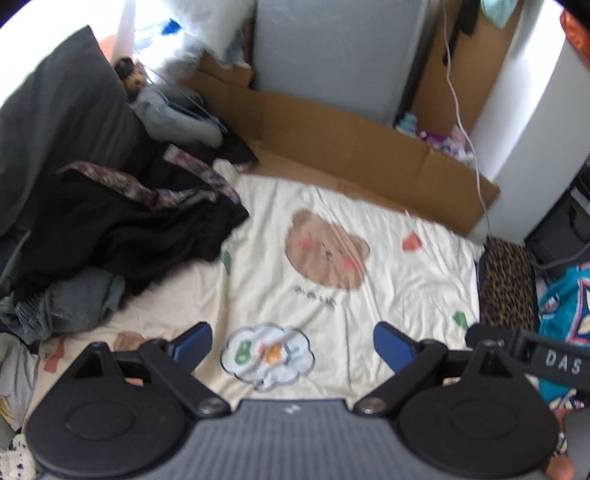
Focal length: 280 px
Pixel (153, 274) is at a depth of 50.8cm.
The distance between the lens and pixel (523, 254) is 61.0cm.
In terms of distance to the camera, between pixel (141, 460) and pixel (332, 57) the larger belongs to pixel (332, 57).
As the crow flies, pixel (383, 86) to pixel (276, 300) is 62.9cm.
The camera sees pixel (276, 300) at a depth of 55.9cm.
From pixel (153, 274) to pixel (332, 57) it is 70.1cm.
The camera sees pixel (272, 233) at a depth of 64.4cm.
